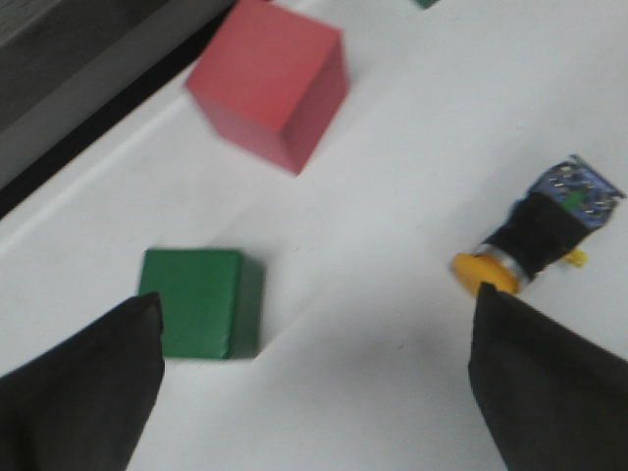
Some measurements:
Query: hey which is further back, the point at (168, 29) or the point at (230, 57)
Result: The point at (168, 29)
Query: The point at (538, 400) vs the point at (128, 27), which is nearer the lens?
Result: The point at (538, 400)
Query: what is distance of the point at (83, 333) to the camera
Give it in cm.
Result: Around 8.3 centimetres
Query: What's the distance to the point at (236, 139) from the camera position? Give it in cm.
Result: Around 28.3 centimetres
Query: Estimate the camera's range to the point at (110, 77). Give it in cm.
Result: Around 28.9 centimetres
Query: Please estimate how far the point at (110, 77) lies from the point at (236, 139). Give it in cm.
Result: Around 8.5 centimetres
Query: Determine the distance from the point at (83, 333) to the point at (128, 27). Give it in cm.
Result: Around 22.6 centimetres
